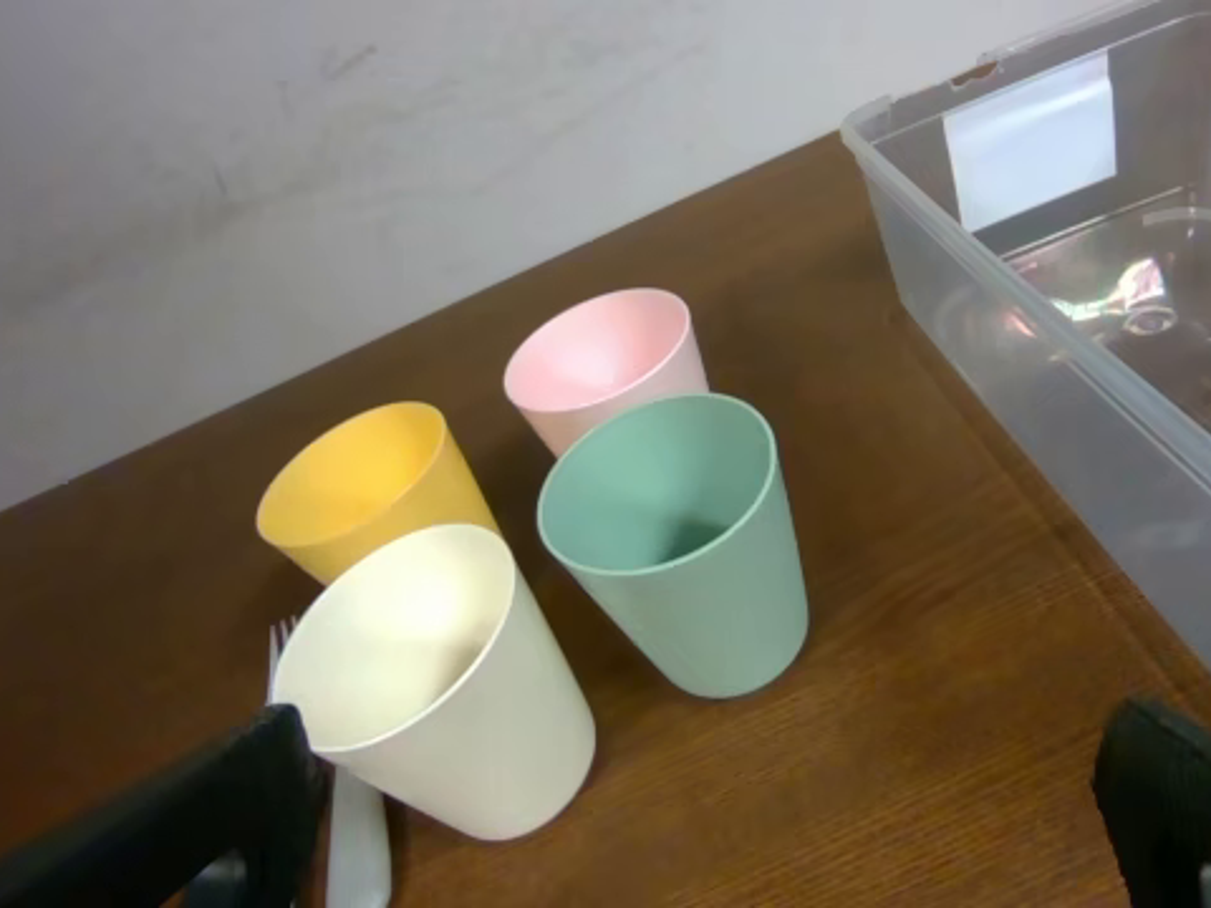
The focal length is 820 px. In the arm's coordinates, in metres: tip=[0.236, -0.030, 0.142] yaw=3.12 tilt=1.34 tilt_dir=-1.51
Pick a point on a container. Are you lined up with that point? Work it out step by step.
Container: at (1199, 205)
Where the gripper would land, going straight down: below the image
Error right in the image ≈ 0.200 m
Error up in the image ≈ 0.337 m
Image right, in the arm's axes = (cos(yaw), sin(yaw)) = (cos(3.12), sin(3.12)) = (-1.000, 0.022)
Image up, in the arm's axes = (-sin(yaw), cos(yaw)) = (-0.022, -1.000)
Move = error right × image right + error up × image up = 0.200 × (-1.000, 0.022) + 0.337 × (-0.022, -1.000) = (-0.207, -0.333) m
Goal = tip + move = (0.236, -0.030) + (-0.207, -0.333) = (0.029, -0.363) m
Distance to move = √((-0.207)² + (-0.333)²) = 0.392 m
Lined up (within 0.02 m)? 0.392 ≥ 0.02, so no
